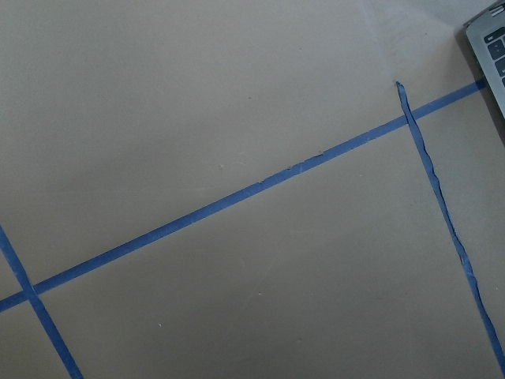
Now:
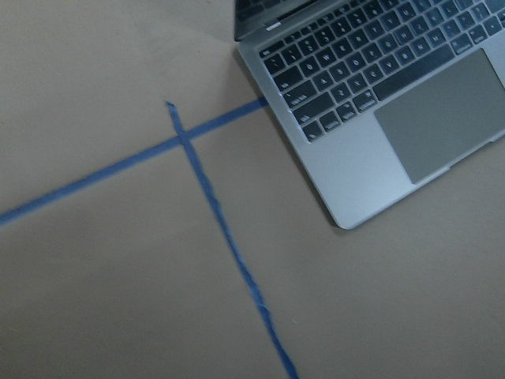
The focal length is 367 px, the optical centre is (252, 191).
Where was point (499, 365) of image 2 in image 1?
out of view
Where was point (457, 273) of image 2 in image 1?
out of view
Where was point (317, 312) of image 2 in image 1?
out of view
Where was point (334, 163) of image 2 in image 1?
out of view
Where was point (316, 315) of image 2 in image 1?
out of view
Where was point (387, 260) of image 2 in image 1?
out of view
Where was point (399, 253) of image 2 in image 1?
out of view
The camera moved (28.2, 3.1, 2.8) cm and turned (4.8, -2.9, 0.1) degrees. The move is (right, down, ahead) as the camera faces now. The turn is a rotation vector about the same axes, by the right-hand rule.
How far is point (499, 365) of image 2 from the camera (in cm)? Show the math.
In image 1: out of view, so can't triangulate
Depth by eye ≈ 36.0 cm
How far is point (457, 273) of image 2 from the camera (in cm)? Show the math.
In image 1: out of view, so can't triangulate
Depth by eye ≈ 36.0 cm
